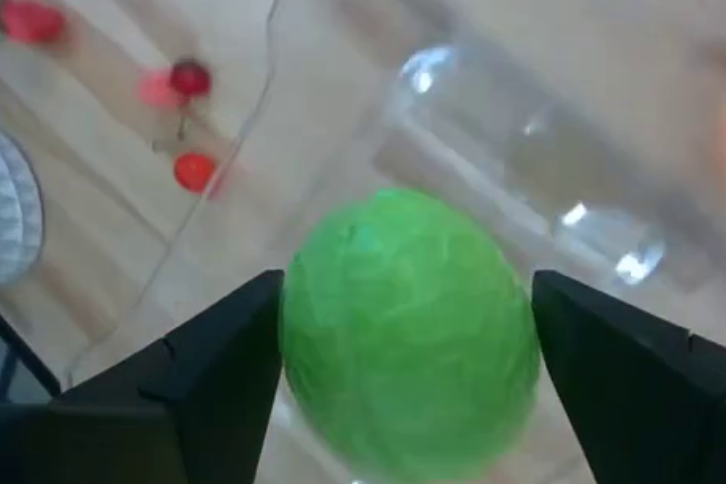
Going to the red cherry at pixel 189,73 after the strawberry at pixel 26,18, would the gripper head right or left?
Right.
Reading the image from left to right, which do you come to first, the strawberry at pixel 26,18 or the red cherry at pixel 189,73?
The strawberry.
